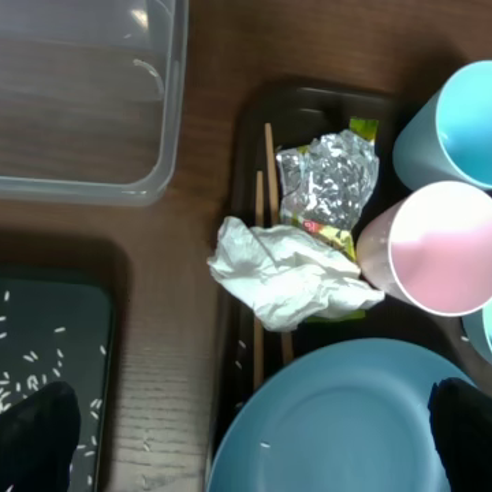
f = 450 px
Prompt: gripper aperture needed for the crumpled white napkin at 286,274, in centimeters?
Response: 6.5cm

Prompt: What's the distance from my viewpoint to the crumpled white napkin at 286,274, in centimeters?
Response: 29.0cm

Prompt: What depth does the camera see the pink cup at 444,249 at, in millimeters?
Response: 295mm

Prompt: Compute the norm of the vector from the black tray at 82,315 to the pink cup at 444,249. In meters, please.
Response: 0.248m

